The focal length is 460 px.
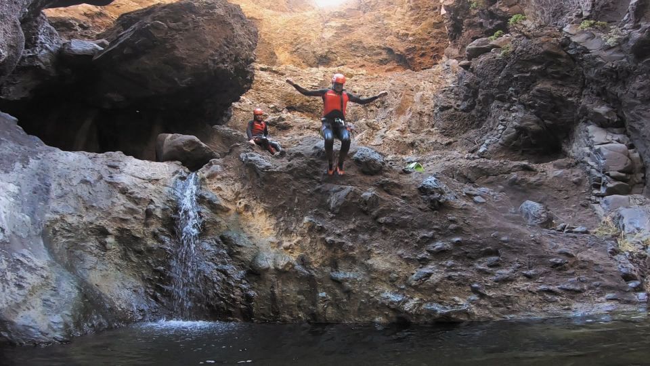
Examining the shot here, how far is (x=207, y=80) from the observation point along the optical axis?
1141cm

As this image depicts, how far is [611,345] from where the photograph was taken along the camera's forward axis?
13.3 ft

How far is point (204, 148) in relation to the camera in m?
9.61

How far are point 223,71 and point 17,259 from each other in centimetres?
700

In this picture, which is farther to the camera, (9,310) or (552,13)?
(552,13)

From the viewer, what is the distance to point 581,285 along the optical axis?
6.37 meters

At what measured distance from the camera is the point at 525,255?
6.95 metres

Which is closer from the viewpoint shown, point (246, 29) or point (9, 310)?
point (9, 310)

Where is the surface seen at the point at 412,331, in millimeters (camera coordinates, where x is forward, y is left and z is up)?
(5500, -1051, -1788)

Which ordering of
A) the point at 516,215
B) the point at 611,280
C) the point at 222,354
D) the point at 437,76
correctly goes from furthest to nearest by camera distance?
1. the point at 437,76
2. the point at 516,215
3. the point at 611,280
4. the point at 222,354

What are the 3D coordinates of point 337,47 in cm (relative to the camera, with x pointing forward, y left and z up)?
(2208, -61, 658)

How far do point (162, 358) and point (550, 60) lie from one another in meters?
10.8

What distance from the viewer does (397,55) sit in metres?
21.5

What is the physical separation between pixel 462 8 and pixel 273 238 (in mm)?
14100

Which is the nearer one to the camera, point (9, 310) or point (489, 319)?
point (9, 310)

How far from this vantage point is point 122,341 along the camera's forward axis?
495cm

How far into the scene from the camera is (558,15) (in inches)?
475

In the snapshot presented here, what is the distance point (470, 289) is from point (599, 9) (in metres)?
7.93

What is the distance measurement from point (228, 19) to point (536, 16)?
8915 mm

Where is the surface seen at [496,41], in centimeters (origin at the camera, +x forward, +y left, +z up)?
(1389, -524, 433)

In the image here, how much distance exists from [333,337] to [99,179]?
469cm

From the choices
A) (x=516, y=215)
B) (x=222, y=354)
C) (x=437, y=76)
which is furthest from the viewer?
(x=437, y=76)

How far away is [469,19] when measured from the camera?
17.2 m
